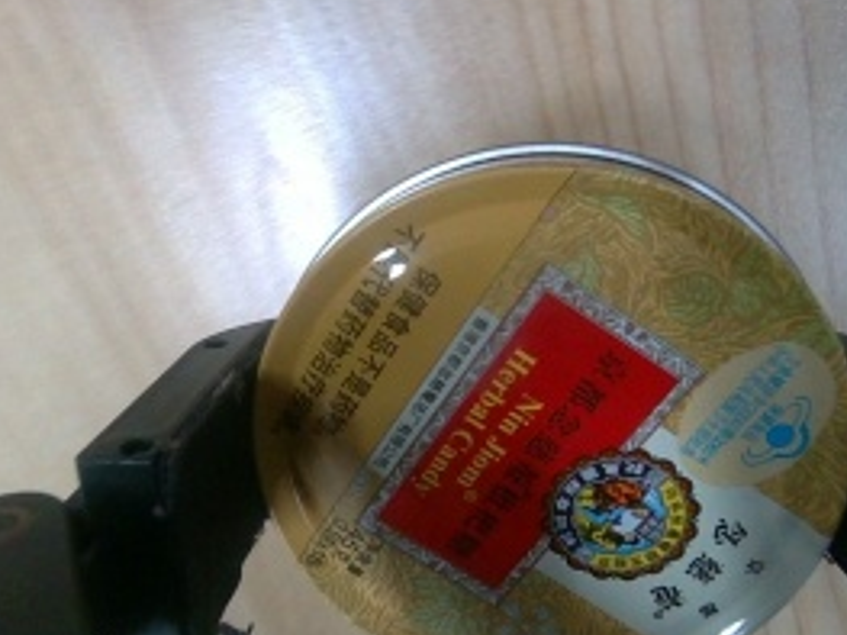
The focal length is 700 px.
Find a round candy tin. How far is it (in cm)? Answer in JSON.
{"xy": [555, 417], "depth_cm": 7.6}
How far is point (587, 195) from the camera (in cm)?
6.9
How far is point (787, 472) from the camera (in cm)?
7.7
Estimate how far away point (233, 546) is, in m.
0.081
